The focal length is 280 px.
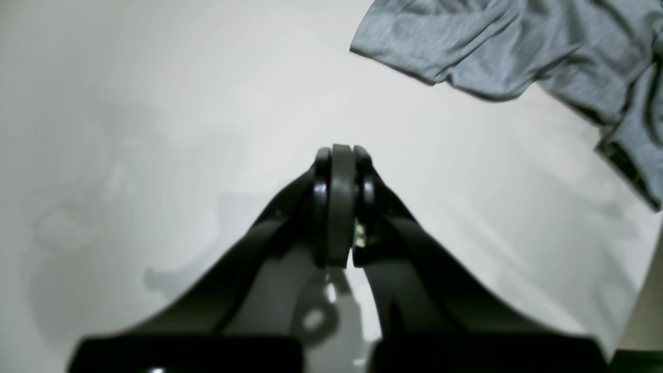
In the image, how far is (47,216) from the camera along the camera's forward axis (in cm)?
21.3

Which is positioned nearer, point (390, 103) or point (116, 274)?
point (116, 274)

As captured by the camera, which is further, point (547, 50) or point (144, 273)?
point (547, 50)

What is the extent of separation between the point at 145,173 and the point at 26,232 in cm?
9.0

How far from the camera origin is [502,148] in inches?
12.03

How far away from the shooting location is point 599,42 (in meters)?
0.33

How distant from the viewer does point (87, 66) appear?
26.2 centimetres

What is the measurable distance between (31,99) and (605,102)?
599mm

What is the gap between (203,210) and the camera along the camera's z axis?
0.24 metres

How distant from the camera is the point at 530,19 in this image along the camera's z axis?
349 millimetres

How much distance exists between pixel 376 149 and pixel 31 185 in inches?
11.35

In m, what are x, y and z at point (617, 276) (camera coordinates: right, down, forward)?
(0.281, 0.088, 0.276)

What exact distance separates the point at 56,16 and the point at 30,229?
0.22m

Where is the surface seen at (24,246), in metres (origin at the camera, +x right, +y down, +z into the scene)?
(-0.232, 0.042, 0.204)

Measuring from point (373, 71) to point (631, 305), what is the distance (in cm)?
35.0

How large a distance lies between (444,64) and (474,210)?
17.7 centimetres

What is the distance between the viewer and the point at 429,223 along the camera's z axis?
0.27 metres

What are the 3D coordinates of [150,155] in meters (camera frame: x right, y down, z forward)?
(-0.162, -0.029, 0.243)

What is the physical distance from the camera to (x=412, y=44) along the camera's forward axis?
33.1 centimetres

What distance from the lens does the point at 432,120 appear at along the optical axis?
302 millimetres

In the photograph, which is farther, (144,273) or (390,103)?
(390,103)
